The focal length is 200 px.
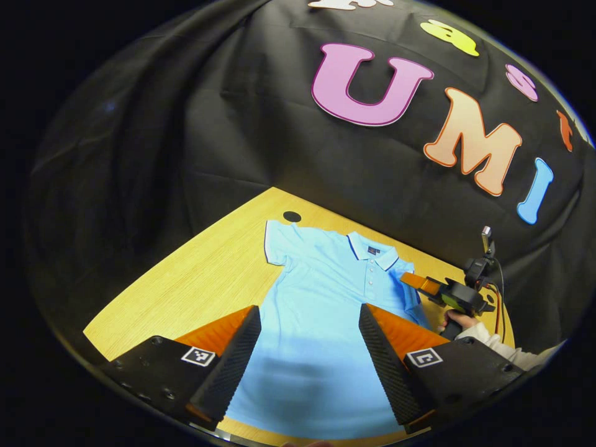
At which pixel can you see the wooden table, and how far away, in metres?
(195, 279), 0.308 metres

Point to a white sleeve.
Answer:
(475,332)

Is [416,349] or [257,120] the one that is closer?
[416,349]

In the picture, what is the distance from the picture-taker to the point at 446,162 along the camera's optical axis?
409 millimetres

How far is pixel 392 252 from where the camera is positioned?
1.676ft

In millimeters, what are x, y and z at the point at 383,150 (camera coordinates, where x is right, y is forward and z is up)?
(226, 463, 224)

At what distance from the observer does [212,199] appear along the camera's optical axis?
0.67 metres

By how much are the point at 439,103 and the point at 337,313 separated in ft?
2.02

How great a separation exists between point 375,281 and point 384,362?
14.75 inches

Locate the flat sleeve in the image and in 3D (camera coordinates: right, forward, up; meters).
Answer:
(281, 242), at (-0.038, 0.453, -0.049)

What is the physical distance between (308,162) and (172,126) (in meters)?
0.52

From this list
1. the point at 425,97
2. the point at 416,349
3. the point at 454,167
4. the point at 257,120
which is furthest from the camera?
the point at 257,120

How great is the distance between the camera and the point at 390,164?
0.48 meters

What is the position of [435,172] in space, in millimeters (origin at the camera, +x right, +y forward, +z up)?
(375, 436, 165)

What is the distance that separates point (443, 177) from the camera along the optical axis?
433 mm

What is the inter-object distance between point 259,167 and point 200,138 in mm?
249

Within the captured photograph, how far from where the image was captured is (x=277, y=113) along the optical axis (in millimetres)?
489

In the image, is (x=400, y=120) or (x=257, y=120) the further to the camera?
(x=257, y=120)

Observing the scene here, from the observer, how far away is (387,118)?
405 millimetres

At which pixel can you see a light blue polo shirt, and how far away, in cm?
[326,310], 32.5 cm

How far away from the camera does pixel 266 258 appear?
402 mm
